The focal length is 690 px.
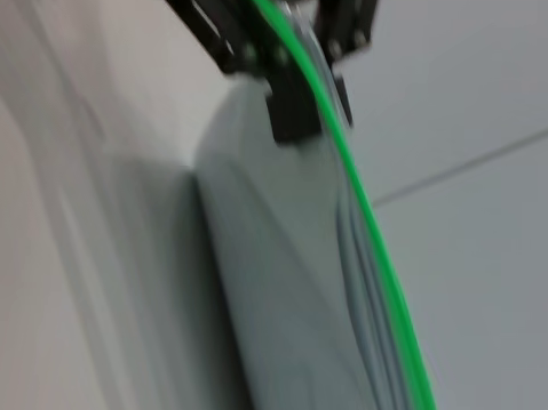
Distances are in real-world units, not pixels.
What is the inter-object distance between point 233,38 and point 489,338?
0.328 m

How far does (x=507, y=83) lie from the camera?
1.833ft

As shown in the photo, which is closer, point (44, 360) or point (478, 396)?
point (44, 360)

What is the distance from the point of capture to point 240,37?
0.167 metres

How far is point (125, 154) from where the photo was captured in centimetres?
23.8

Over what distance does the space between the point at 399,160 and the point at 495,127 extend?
3.04 inches

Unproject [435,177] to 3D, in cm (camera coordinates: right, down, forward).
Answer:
(12.4, -2.1, 53.0)

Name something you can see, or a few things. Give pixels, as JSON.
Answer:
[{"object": "zipper", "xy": [383, 276]}]

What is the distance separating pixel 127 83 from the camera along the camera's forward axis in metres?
0.267

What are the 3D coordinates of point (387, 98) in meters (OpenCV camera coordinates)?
(0.098, -0.092, 0.601)

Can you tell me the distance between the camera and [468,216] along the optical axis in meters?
0.495

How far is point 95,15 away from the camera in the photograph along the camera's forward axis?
26.4 cm

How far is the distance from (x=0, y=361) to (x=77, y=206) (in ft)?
0.196

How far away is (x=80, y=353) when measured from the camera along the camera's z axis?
0.561 feet

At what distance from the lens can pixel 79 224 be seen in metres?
0.192

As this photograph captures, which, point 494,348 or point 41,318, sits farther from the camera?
point 494,348

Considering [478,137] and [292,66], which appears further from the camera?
[478,137]
